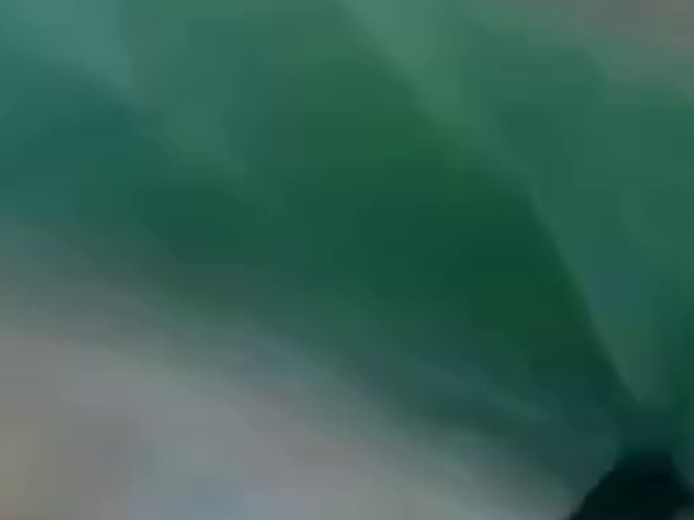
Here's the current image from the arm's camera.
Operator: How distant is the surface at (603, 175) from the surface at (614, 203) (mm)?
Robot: 3 mm
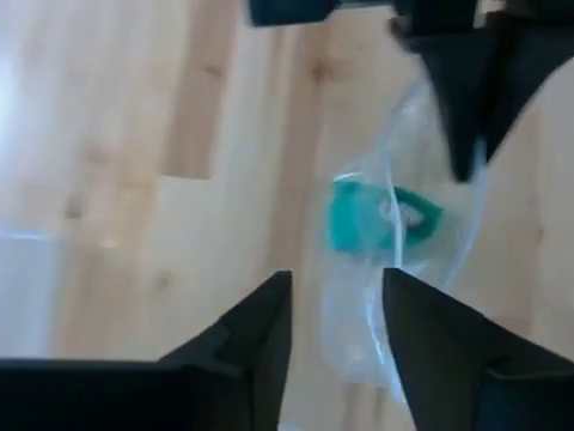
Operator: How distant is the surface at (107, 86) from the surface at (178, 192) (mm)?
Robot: 124 mm
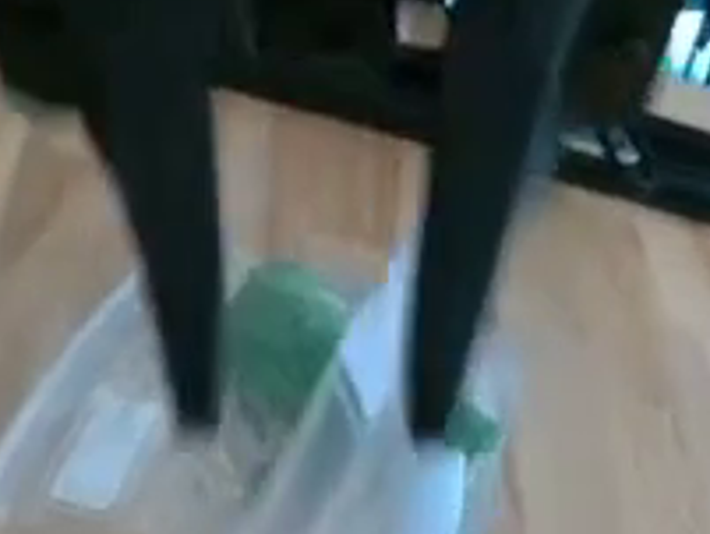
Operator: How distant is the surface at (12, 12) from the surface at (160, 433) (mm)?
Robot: 248 mm
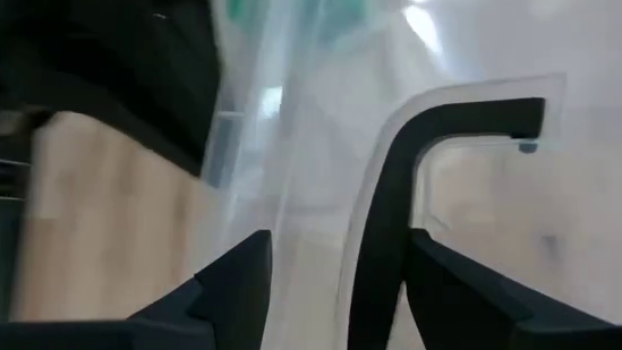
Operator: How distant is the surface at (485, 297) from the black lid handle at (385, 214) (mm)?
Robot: 32 mm
